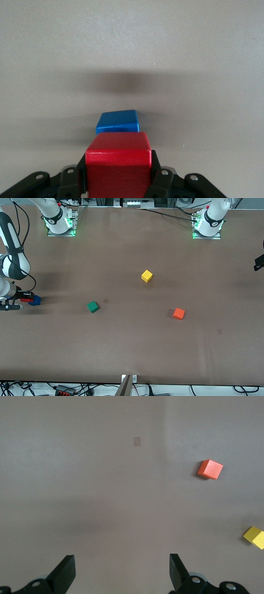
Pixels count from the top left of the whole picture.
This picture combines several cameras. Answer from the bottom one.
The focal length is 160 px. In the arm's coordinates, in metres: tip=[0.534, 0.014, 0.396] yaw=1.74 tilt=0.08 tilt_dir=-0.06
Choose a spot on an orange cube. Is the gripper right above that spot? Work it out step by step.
Orange cube: pixel (210, 469)
Going straight down, the gripper lands at: (132, 495)
Error right in the picture ≈ 0.245 m
Error up in the picture ≈ 0.088 m
Picture right, in the arm's axes = (cos(yaw), sin(yaw)) = (cos(1.74), sin(1.74)) = (-0.168, 0.986)
Picture up, in the arm's axes = (-sin(yaw), cos(yaw)) = (-0.986, -0.168)
Move = error right × picture right + error up × picture up = 0.245 × (-0.168, 0.986) + 0.088 × (-0.986, -0.168) = (-0.128, 0.227) m
Goal = tip + move = (0.534, 0.014) + (-0.128, 0.227) = (0.406, 0.241) m
Distance to move = √((-0.128)² + 0.227²) = 0.261 m
Lined up (within 0.02 m)? 0.261 ≥ 0.02, so no
